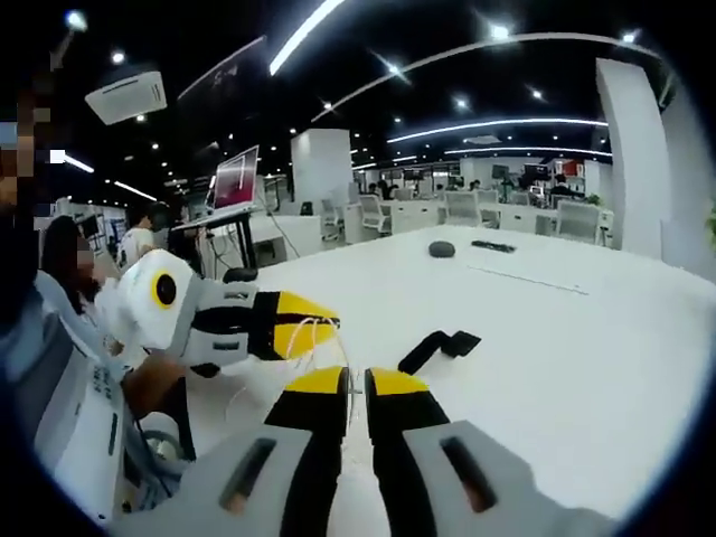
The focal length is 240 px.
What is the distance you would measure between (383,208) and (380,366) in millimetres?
3317

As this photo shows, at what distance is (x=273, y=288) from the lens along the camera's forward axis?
502 millimetres

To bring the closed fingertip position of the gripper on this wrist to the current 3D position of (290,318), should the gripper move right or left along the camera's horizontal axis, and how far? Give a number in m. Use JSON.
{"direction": "left", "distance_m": 0.055}

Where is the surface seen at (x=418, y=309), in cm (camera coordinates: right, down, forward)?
(9.8, 6.7, 35.8)

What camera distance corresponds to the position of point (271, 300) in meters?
0.154

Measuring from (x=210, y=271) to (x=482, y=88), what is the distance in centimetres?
437.1

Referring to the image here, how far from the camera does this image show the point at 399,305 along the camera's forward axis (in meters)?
0.375

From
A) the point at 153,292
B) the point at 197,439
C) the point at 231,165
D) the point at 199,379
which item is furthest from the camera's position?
the point at 231,165

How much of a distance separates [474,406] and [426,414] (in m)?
0.142

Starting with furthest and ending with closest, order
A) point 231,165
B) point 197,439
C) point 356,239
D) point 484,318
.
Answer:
1. point 356,239
2. point 231,165
3. point 484,318
4. point 197,439

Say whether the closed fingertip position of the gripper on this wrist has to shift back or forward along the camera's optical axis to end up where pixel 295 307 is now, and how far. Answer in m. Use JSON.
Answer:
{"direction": "forward", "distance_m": 0.024}

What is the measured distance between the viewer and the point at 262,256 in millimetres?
2234

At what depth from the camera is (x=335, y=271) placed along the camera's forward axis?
583 mm

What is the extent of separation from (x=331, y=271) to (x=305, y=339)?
0.439 m

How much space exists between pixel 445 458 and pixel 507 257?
0.658 m

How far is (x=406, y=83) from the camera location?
9.416ft

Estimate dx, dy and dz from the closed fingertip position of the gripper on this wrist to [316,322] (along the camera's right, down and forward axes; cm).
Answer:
(-3.8, -1.9, 2.3)

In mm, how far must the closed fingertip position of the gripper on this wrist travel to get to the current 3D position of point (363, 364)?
132

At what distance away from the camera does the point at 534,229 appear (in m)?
1.789

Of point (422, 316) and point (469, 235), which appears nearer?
point (422, 316)

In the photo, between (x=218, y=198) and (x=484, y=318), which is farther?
(x=218, y=198)

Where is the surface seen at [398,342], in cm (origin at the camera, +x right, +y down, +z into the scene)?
(5.3, 9.5, 28.1)

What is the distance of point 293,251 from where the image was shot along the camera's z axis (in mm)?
2162

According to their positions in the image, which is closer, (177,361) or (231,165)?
(177,361)

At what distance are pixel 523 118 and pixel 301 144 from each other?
458.5 centimetres

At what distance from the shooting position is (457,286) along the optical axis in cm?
42.4

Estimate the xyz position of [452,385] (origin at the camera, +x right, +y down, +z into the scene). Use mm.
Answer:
(95, 117, 198)
